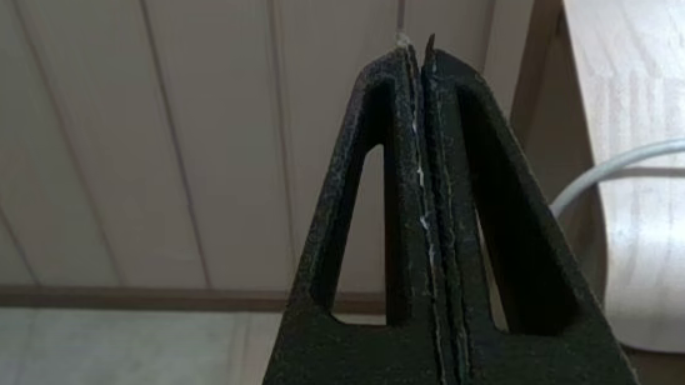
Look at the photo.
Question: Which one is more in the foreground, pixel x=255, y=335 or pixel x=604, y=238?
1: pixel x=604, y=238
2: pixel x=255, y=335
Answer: 1

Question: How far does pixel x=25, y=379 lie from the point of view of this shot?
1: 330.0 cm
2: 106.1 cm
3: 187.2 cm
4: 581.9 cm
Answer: 2

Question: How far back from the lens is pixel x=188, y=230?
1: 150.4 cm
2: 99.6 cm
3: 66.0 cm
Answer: 2

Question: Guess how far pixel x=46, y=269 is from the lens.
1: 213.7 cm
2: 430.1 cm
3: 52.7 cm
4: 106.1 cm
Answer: 4

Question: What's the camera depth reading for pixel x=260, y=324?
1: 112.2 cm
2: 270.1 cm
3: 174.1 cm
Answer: 1

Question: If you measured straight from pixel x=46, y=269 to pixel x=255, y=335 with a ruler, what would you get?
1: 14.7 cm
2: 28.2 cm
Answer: 2

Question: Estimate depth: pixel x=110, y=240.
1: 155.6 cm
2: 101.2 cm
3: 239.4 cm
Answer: 2

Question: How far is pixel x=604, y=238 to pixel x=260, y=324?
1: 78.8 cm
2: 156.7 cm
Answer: 1

